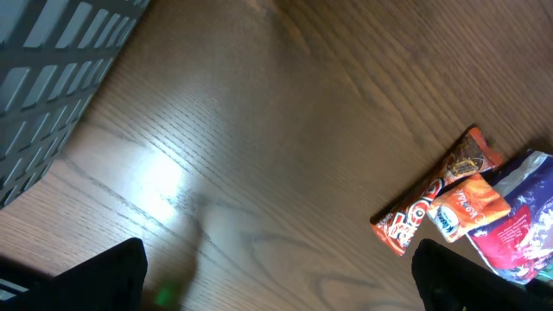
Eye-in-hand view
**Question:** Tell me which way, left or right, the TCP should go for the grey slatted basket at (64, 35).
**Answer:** left

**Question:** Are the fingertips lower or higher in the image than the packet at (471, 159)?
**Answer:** lower

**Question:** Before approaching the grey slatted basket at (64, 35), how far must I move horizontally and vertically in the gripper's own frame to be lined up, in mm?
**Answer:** left 104 and up 65

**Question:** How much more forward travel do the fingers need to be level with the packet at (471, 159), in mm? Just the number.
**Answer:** 219

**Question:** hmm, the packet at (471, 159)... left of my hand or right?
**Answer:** right

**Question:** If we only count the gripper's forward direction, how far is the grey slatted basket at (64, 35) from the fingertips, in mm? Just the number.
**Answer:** 77

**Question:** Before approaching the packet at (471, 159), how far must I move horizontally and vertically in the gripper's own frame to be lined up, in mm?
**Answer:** right 225 and down 74

